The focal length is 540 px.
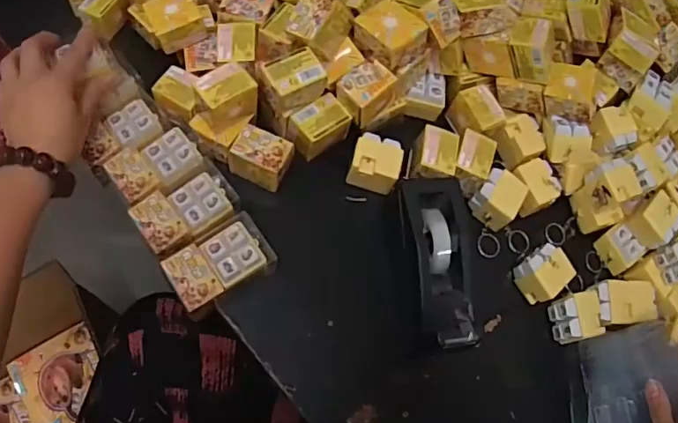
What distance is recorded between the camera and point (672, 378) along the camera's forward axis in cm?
43.4

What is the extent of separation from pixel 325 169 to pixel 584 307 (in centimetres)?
28.8

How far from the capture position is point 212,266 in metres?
0.44

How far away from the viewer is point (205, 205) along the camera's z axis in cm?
45.6

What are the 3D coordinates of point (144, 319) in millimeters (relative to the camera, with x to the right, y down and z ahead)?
(-199, 109, 524)

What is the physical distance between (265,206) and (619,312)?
37.1 cm

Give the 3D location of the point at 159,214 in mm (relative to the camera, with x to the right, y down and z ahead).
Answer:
(-150, 0, 441)

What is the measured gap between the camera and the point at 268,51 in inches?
19.72

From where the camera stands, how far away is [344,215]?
0.52 m

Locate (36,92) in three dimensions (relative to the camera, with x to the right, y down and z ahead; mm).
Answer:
(-234, -107, 382)

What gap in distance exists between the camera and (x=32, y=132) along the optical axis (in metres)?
0.37

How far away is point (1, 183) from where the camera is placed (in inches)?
13.60

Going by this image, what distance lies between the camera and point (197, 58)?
499 mm

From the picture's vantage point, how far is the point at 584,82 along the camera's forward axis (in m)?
0.49
